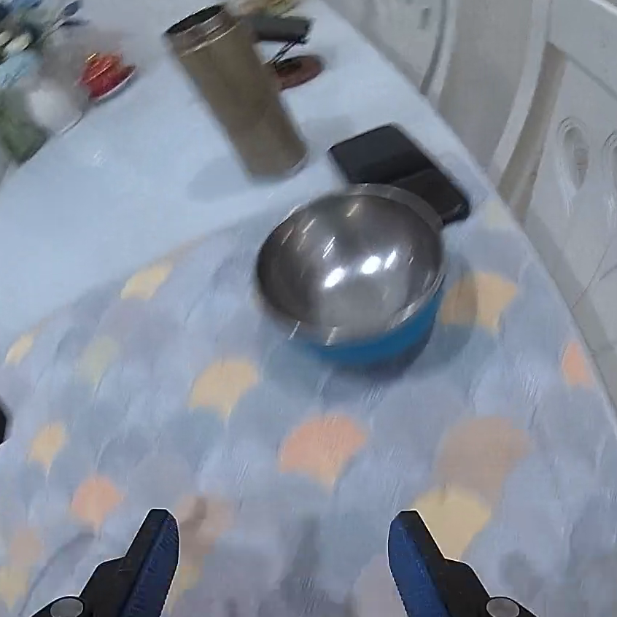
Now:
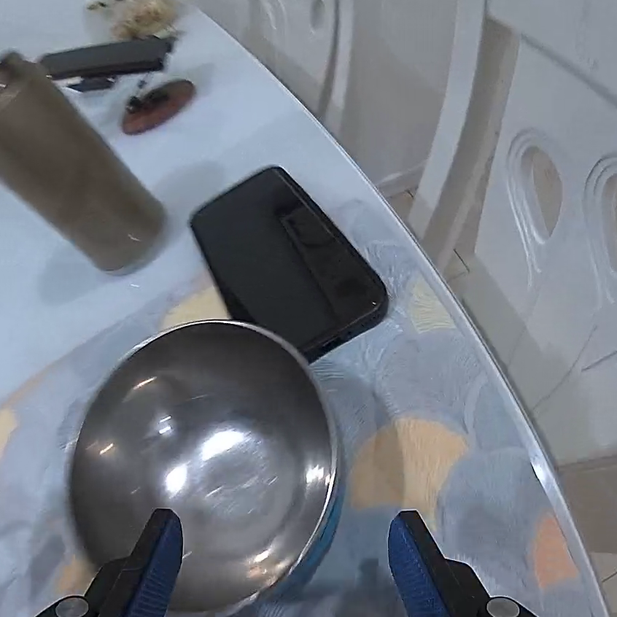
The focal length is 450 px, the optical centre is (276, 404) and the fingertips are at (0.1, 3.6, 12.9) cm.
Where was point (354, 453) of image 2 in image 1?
[446, 288]
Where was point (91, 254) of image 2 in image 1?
[248, 163]
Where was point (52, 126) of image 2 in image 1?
[243, 63]
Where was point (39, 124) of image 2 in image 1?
[236, 59]
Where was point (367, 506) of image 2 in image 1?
[450, 322]
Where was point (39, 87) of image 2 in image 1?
[241, 32]
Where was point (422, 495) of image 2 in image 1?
[489, 316]
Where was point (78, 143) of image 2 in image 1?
[262, 78]
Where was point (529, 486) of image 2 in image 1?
[560, 320]
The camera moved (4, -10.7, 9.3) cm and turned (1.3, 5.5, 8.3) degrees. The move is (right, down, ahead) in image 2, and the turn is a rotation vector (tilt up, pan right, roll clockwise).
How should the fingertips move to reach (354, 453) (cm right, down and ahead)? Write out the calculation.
Same point in image 1: (446, 288)
Lens distortion: too large to triangulate
Estimated depth ≈ 20.3 cm
Right of the camera = (x − centre x) × depth ÷ focal length = (354 − 276) × 20.3 ÷ 450 = 3.5 cm
Down from the camera = (y − centre y) × depth ÷ focal length = (453 − 404) × 20.3 ÷ 450 = 2.2 cm
Offset = (right, down, depth) − fingertips = (3.5, 2.2, 20.3) − (0.1, 3.6, 12.9) = (3.4, -1.4, 7.4) cm
Between the fingers? no
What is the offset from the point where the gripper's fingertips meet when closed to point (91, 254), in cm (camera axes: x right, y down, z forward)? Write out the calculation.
Same point in image 1: (248, 163)
Lens distortion: too large to triangulate
Estimated depth ≈ 29.5 cm
Right of the camera ≈ -13.5 cm
Down from the camera ≈ -10.9 cm
Offset = (right, down, depth) − fingertips = (-13.5, -10.9, 29.5) − (0.1, 3.6, 12.9) = (-13.6, -14.5, 16.6) cm
Between the fingers? no
